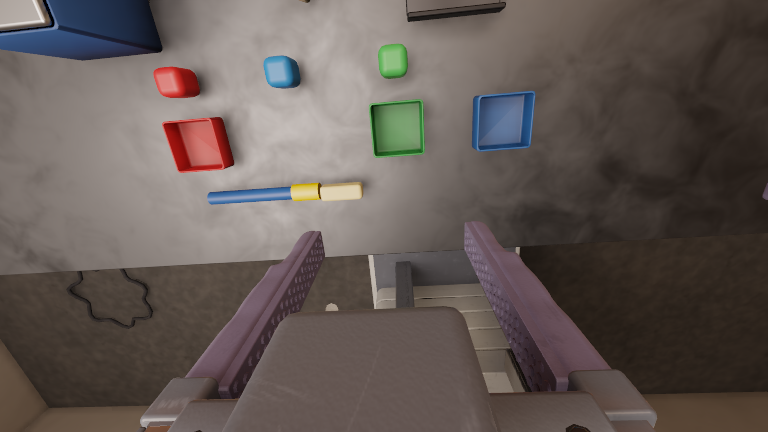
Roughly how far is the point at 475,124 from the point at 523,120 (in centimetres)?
6.9

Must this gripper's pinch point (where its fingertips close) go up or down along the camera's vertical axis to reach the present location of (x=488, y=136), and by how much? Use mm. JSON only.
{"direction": "up", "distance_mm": 125}

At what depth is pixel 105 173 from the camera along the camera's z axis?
45.0 cm

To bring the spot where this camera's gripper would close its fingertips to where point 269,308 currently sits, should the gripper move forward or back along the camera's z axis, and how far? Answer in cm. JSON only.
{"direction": "back", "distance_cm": 6.4}

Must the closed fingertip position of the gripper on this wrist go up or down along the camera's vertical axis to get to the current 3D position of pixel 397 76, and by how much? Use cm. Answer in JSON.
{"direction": "up", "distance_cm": 18.3}

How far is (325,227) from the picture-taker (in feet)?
1.540

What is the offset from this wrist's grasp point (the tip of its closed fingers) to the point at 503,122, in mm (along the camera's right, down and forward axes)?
(159, -142, 231)

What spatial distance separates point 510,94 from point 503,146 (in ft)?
0.218

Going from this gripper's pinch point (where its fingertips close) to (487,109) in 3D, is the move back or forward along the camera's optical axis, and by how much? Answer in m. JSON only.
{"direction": "forward", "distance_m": 0.226}

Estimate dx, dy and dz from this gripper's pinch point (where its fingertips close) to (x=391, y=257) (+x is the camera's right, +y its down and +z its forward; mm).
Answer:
(23, 141, 917)

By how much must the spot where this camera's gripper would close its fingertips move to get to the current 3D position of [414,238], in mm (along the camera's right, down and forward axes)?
(44, 23, 302)

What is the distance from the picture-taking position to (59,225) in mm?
486

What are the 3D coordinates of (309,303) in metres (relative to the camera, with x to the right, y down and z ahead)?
(-0.370, 0.435, 1.446)

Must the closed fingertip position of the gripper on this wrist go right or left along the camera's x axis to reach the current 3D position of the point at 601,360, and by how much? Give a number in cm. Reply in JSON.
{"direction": "right", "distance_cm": 4.9}

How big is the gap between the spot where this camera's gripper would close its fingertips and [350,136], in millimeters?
284

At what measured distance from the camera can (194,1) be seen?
0.364m

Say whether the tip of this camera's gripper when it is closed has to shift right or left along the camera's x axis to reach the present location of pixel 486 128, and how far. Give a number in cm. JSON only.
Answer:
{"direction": "right", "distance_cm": 13.7}

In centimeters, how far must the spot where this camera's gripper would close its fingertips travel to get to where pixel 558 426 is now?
12.3

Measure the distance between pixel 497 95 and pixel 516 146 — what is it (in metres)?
0.072

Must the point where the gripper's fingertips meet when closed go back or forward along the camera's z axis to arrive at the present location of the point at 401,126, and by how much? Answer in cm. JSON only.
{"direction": "forward", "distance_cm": 23.8}
